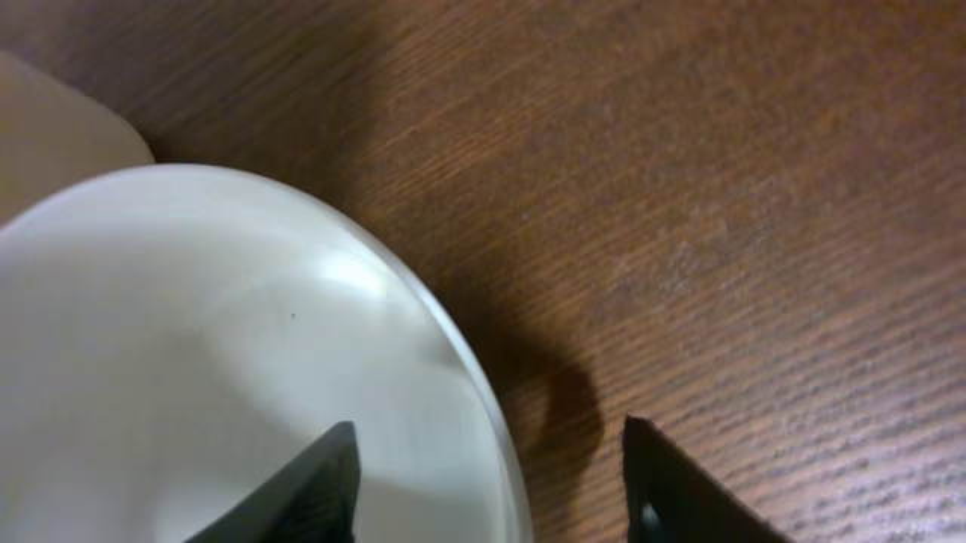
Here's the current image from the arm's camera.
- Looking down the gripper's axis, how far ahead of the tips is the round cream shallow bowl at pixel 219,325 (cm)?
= 3.6
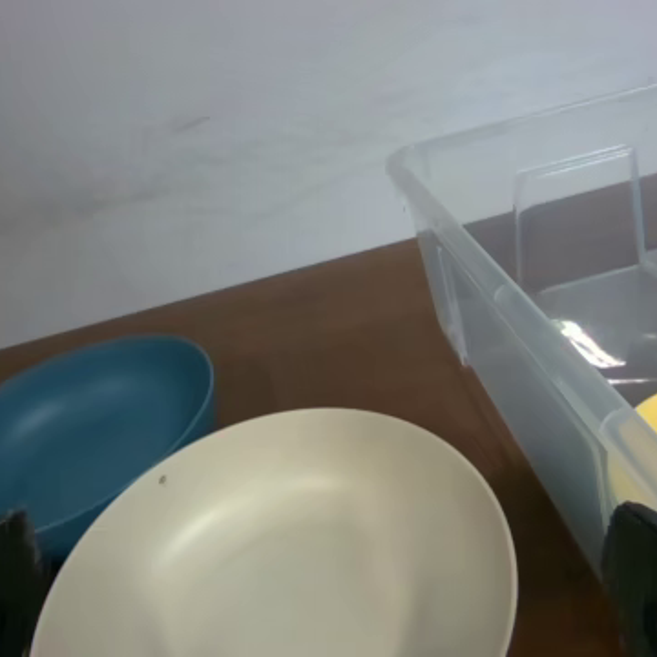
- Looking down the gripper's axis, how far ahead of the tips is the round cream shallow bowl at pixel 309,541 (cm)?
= 16.1
